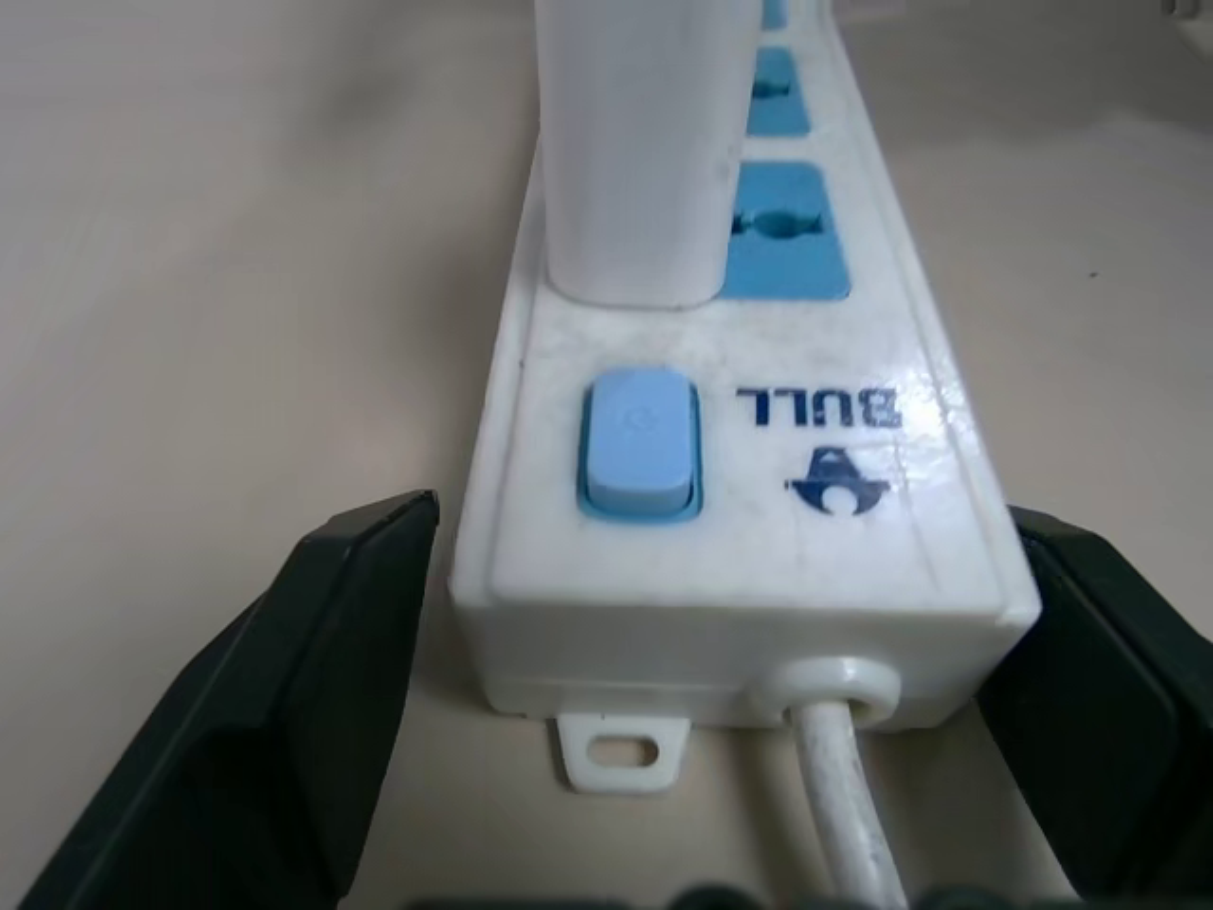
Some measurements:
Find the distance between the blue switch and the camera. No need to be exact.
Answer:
8 cm
